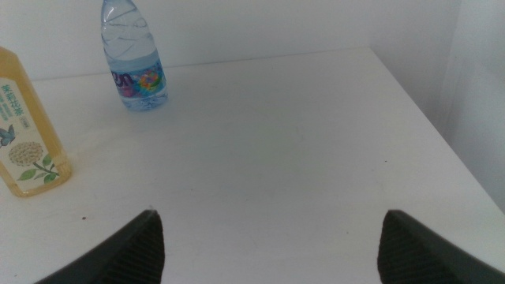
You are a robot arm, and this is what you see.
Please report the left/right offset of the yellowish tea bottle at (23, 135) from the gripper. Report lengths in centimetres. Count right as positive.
-22.3
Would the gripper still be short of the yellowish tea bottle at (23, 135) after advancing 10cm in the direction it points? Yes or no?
Yes
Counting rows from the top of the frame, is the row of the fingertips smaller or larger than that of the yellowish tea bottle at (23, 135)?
Larger
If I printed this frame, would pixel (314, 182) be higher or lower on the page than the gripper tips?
Higher
